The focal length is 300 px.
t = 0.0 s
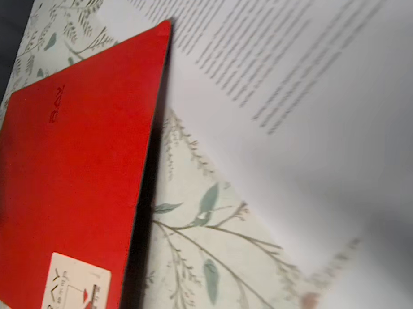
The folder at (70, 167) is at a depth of 260 millimeters.
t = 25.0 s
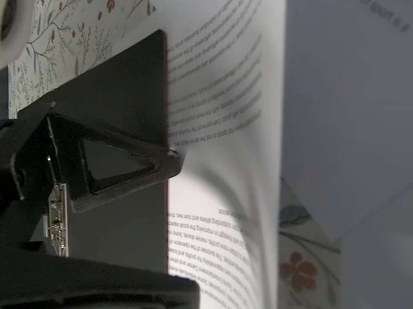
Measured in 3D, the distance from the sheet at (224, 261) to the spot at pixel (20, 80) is 545 millimeters.
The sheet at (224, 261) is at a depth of 162 millimeters.
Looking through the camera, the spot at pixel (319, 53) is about 126 millimeters away.
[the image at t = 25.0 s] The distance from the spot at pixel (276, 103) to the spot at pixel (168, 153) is 70 millimeters.
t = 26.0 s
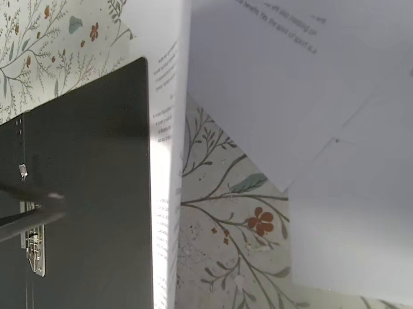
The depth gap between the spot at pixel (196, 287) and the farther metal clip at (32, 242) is 158 millimeters.
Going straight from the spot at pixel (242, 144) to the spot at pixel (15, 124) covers 379 millimeters.
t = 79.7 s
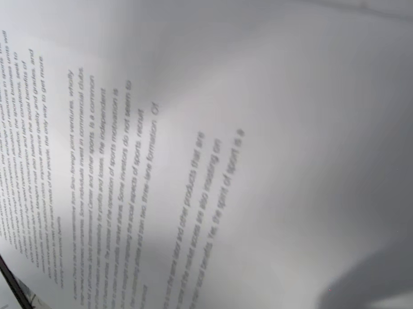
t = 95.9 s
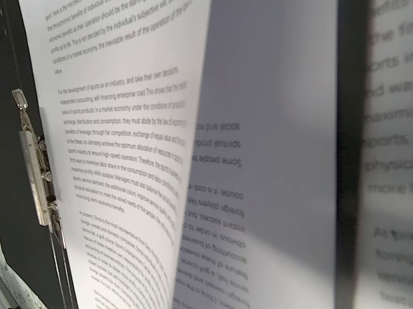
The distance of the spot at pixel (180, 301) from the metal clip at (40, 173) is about 143 millimeters.
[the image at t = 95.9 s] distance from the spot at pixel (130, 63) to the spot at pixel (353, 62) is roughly 98 millimeters
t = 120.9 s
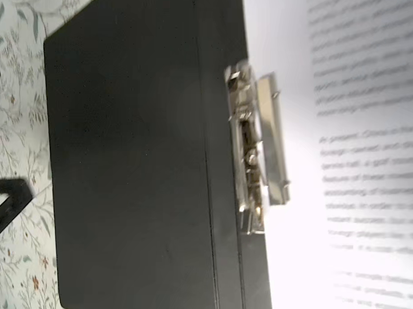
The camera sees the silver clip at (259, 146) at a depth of 188 millimeters.
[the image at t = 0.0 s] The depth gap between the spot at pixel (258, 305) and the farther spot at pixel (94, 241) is 62 millimeters.
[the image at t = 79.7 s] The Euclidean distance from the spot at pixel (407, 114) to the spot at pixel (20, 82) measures 154 millimeters.
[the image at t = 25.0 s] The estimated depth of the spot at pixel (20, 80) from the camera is 530 millimeters.
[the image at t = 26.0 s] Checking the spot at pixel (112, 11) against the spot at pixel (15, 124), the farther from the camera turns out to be the spot at pixel (15, 124).
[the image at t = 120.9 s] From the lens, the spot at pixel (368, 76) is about 159 millimeters away.
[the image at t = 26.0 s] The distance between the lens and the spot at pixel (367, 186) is 149 millimeters.
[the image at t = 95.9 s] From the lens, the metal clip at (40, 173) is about 219 millimeters away.
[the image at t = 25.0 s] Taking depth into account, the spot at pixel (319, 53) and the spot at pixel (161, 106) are 105 millimeters apart.
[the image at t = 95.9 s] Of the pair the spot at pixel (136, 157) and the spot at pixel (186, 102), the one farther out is the spot at pixel (136, 157).
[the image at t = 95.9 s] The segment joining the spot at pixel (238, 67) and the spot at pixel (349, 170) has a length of 48 millimeters.
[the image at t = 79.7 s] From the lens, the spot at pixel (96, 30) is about 109 millimeters away.
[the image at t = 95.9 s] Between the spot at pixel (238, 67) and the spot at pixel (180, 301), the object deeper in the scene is the spot at pixel (180, 301).
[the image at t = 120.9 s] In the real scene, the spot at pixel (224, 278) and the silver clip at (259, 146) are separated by 87 millimeters, point to point.
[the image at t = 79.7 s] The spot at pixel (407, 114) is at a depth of 76 millimeters.
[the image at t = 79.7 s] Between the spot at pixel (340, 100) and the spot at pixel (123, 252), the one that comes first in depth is the spot at pixel (340, 100).
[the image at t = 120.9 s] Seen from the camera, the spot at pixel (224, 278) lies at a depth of 203 millimeters.
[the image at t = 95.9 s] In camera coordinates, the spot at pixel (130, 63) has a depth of 148 millimeters.
